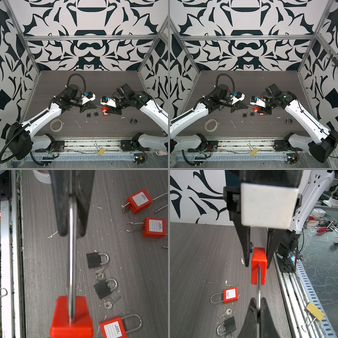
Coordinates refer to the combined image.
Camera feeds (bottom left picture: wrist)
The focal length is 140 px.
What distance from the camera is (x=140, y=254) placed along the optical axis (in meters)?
0.339

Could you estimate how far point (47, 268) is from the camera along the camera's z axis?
1.068 feet

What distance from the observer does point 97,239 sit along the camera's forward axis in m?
0.347

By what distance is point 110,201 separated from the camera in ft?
1.233

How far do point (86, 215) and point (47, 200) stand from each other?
1.105 feet

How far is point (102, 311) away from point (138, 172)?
35.4 cm

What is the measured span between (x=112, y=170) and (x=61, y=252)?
0.840 ft

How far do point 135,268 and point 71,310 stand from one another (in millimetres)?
290

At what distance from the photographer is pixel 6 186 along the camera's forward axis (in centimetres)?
36.9

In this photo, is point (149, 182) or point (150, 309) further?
point (149, 182)

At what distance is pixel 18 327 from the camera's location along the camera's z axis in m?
0.288

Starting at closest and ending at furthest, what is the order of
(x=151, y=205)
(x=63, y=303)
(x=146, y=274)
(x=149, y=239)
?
(x=63, y=303)
(x=146, y=274)
(x=149, y=239)
(x=151, y=205)

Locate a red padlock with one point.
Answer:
(71, 333)

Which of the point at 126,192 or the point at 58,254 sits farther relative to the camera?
the point at 126,192

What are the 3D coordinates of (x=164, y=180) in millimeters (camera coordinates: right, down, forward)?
(208, -179, 395)

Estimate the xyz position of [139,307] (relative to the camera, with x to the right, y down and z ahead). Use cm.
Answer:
(12.0, 11.2, 30.6)

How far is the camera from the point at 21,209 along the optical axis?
1.215ft

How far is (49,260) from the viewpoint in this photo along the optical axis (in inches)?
13.01
